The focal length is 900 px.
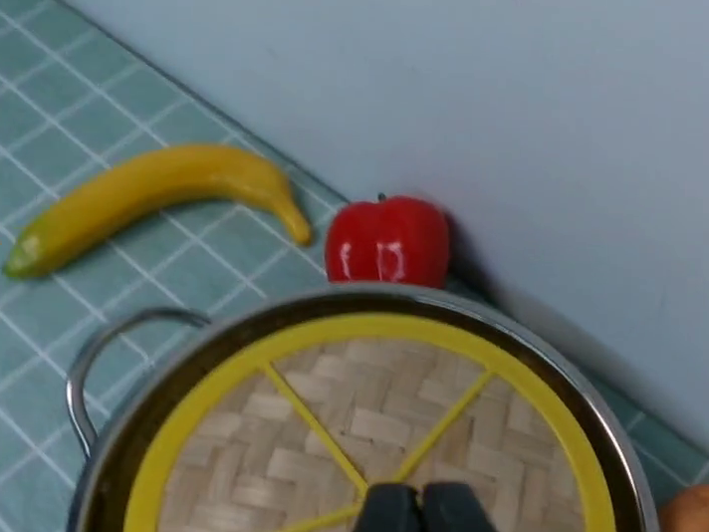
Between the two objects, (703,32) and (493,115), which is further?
(493,115)

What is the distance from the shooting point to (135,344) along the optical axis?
0.50 m

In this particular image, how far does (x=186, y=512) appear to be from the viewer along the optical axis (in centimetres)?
35.0

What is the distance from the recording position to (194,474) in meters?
0.36

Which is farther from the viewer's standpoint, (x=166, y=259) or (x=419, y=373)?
(x=166, y=259)

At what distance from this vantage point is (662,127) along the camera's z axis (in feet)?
1.17

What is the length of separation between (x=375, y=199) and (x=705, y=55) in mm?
250

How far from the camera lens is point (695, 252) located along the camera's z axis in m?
0.39

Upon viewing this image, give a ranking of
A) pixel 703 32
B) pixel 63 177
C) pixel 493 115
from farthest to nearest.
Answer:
pixel 63 177
pixel 493 115
pixel 703 32

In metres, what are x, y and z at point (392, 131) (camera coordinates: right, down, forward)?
(0.021, -0.072, 0.487)

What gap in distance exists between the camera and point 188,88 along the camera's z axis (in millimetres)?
614

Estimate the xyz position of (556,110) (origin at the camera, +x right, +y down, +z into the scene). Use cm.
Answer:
(8.6, -6.7, 38.9)

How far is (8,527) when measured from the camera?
1.448ft

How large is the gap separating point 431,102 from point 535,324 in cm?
14.9

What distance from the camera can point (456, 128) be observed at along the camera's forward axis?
1.463 ft

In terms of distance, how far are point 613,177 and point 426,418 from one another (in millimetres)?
133

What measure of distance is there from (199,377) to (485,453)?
12.6 cm

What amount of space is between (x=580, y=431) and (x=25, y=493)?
273 mm

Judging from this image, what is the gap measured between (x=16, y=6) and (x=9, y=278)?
229 mm

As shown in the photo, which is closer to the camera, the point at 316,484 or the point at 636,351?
the point at 316,484

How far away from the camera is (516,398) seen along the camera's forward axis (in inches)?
15.78

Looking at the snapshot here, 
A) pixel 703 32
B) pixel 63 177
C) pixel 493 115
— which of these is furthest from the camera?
pixel 63 177

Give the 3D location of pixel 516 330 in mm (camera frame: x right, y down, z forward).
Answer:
(76, 30, 422)
